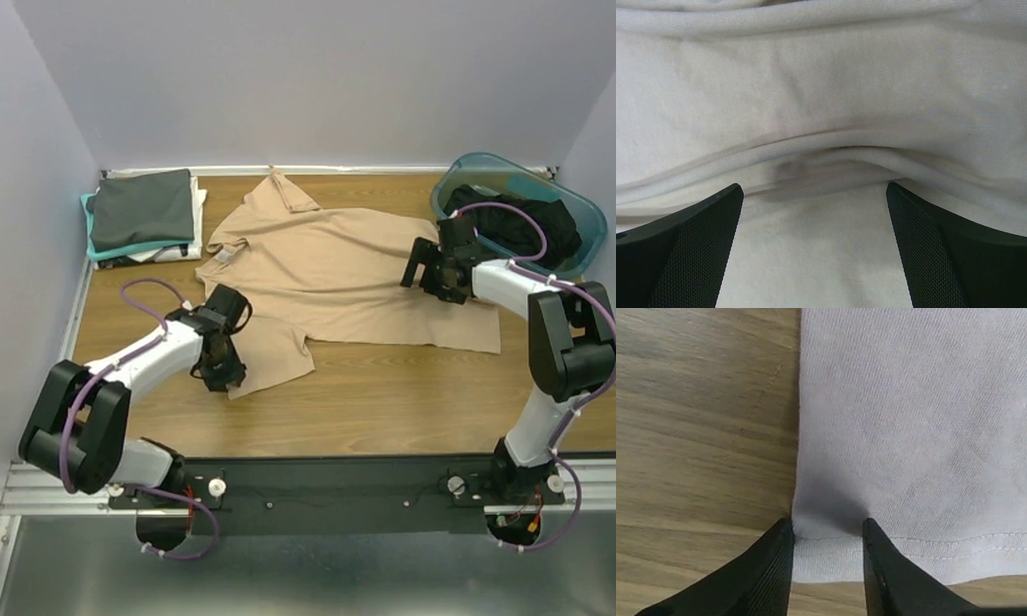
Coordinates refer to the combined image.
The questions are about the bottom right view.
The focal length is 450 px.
- left or right from the gripper to the tan cloth @ 989,364: Right.
- the tan cloth @ 989,364 offset from the jaw tips along pointing direction: 1.6 centimeters.
